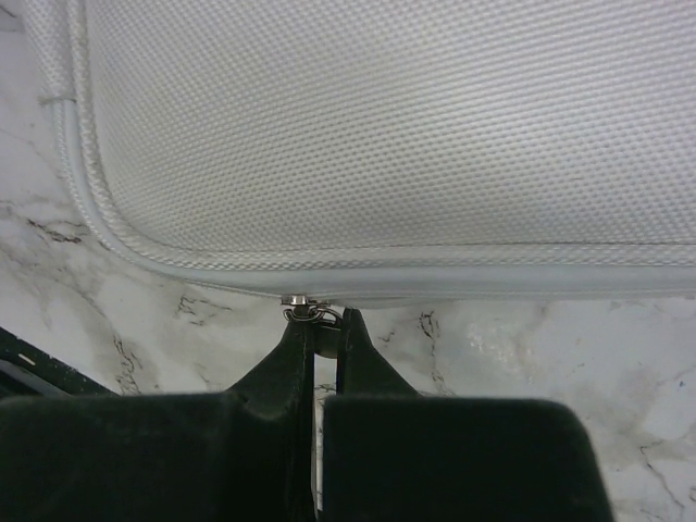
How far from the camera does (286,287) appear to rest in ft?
0.36

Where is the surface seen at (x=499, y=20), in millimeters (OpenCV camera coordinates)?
(32, -52, 90)

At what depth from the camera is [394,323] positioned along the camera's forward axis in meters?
0.20

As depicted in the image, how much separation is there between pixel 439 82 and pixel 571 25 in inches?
1.16

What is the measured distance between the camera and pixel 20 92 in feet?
0.66

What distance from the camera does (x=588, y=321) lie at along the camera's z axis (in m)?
0.19

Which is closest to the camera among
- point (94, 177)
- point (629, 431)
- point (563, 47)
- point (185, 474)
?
point (185, 474)

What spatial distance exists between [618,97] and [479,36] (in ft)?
0.11

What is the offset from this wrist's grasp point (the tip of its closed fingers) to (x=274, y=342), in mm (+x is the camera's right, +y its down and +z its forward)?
(-32, 20, 64)

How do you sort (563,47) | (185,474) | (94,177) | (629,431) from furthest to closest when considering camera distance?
(629,431) → (94,177) → (563,47) → (185,474)

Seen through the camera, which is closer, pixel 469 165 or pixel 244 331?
pixel 469 165

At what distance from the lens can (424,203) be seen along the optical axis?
0.09 metres

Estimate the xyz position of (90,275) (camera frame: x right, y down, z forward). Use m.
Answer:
(-0.134, 0.006, 0.219)

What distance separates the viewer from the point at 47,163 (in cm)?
20.8

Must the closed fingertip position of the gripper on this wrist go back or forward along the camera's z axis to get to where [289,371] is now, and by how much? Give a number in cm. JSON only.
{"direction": "back", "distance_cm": 5.8}

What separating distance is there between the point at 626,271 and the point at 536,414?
87mm

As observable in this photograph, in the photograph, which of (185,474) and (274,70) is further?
(274,70)

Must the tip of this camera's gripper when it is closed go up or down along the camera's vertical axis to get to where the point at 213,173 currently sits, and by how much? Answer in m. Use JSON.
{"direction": "up", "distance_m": 0.042}

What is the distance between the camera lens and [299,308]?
4.83 inches

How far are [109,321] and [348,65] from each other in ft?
0.64

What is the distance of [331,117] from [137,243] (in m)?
0.06

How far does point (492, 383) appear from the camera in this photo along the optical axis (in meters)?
0.20

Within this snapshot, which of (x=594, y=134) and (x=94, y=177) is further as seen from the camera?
(x=94, y=177)

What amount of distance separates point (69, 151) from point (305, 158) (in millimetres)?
68

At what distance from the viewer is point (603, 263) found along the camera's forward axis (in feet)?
0.33

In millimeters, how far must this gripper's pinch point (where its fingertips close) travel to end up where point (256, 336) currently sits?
78

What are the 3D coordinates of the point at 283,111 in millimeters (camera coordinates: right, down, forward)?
(-16, -36, 102)
